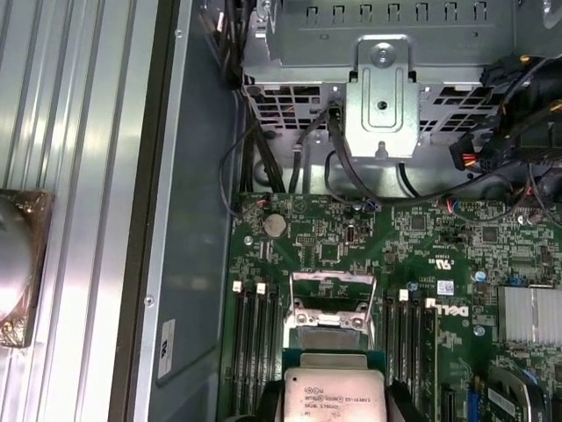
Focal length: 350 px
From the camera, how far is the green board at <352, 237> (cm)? 29.9
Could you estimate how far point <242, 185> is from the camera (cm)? 30.8
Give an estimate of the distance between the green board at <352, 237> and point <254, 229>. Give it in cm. 8.5
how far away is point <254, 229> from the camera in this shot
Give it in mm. 304
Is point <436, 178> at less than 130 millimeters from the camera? No.
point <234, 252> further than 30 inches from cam No.
